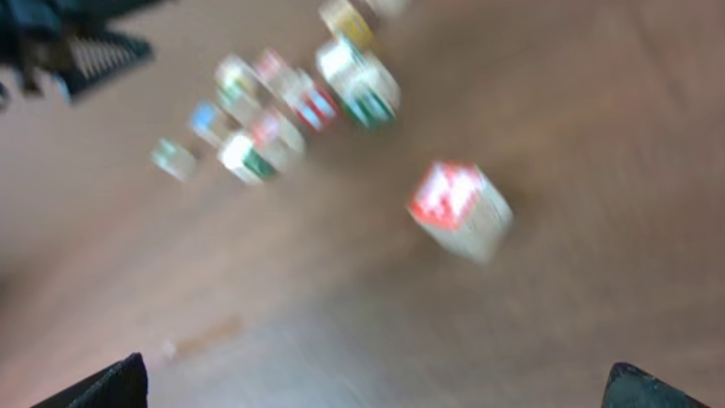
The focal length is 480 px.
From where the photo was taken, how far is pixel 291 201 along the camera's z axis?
37.3cm

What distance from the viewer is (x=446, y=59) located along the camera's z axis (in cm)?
34.1

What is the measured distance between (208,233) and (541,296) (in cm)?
32.7

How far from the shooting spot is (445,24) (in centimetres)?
36.9

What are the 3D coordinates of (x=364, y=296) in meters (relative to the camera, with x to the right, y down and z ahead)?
(0.001, 0.051, 0.264)

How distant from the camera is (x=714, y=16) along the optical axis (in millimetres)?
215

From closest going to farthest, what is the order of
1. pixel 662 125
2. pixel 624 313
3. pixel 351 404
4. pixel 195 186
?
pixel 624 313 → pixel 662 125 → pixel 351 404 → pixel 195 186

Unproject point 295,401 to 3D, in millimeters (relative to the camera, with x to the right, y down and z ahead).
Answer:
(-36, 107, 255)

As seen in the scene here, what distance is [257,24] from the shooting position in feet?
1.89

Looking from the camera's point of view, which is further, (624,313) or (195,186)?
(195,186)

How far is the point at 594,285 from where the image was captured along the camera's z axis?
184 mm

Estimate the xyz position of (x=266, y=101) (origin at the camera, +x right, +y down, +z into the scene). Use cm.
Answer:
(-10.6, -11.4, 53.2)

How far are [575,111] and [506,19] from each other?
0.11 meters

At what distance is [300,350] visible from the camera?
27.4cm

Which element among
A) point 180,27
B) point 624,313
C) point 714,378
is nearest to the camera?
point 714,378

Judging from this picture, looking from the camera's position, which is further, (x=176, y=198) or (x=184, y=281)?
(x=176, y=198)

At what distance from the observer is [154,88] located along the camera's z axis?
638 millimetres

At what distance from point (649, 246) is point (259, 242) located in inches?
10.70

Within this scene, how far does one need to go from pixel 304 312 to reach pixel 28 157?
65.0 centimetres

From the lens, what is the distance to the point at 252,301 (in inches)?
13.11

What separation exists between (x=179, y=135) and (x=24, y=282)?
16.10 inches

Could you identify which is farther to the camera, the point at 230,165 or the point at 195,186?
the point at 195,186

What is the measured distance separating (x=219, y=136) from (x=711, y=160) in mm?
476
